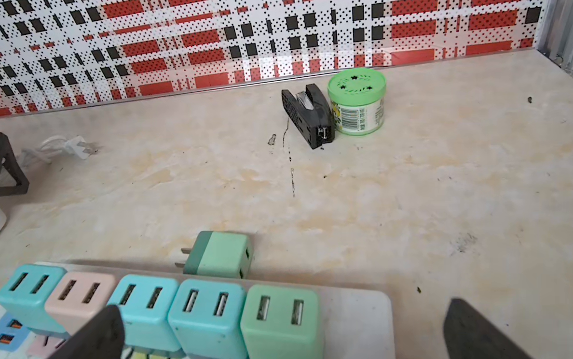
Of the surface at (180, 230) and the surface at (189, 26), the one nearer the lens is the surface at (180, 230).
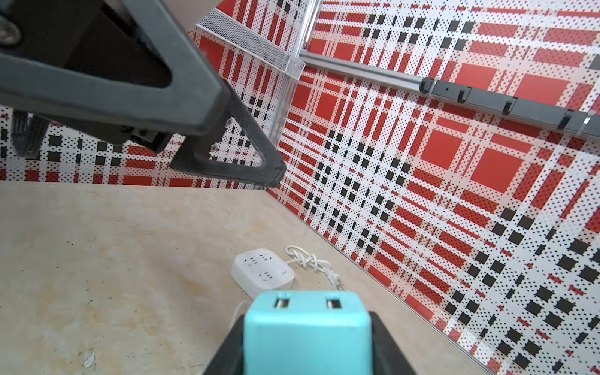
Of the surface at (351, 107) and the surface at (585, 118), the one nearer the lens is the surface at (585, 118).
